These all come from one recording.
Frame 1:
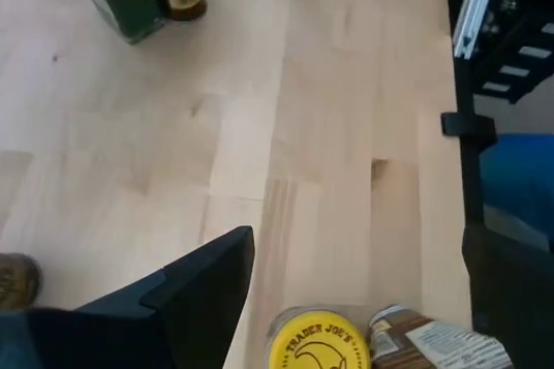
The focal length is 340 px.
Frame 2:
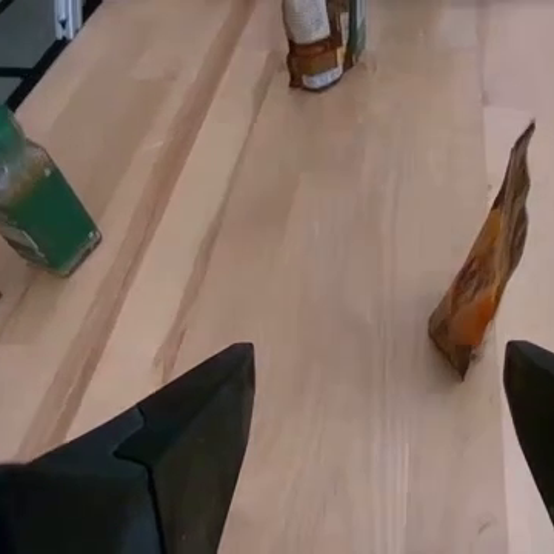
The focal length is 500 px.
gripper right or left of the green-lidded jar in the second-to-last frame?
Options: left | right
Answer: right
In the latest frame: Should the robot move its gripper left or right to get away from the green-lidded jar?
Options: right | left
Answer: right
